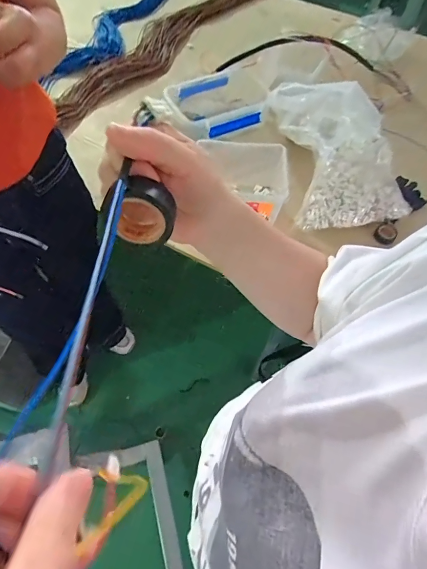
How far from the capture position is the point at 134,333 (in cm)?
125.9

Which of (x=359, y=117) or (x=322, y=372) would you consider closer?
(x=322, y=372)

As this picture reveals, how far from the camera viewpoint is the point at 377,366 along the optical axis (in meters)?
0.216

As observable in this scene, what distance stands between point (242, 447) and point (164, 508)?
99.3 cm

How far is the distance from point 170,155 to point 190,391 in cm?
108.6

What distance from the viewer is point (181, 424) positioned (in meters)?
1.210

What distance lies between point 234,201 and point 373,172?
0.697 metres

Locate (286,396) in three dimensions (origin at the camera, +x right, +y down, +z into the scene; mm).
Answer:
(51, 78, 254)

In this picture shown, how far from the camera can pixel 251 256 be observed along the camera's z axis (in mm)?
326

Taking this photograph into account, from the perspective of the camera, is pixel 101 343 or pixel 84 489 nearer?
pixel 84 489

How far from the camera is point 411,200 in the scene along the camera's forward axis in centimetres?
85.1

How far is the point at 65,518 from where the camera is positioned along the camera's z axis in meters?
0.137

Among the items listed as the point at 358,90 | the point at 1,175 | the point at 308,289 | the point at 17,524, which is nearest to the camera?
the point at 17,524

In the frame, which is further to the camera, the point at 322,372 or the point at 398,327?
the point at 322,372

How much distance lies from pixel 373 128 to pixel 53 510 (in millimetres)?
931

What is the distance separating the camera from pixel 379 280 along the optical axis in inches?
10.21

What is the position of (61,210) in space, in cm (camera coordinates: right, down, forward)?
(-26.1, -12.8, 62.6)

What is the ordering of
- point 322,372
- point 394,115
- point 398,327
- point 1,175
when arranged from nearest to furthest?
point 398,327
point 322,372
point 1,175
point 394,115

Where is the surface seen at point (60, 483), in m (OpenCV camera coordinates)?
(-0.061, 0.080, 0.145)

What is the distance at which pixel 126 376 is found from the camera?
4.099 feet

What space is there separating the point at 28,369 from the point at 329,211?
920 mm

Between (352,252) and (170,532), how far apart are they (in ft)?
3.435

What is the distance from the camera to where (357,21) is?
4.090 feet
